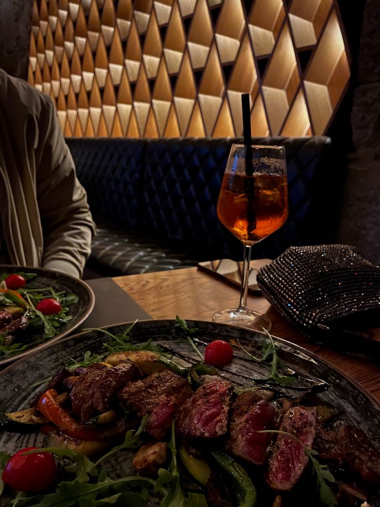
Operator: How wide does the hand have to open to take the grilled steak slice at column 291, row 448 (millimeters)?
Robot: ~26 millimetres
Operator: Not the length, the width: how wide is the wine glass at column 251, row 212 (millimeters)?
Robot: ~84 millimetres
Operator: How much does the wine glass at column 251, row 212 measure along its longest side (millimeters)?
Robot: ~214 millimetres
